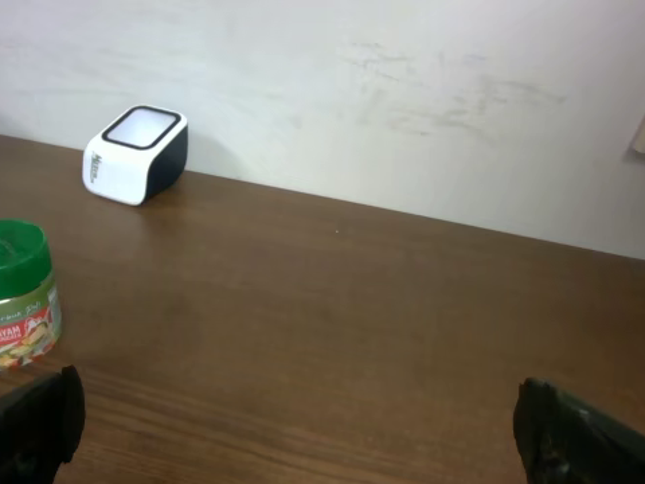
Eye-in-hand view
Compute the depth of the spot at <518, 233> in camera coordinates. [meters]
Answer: around 0.642 meters
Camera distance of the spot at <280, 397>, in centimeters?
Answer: around 30.9 centimeters
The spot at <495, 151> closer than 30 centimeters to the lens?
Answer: no
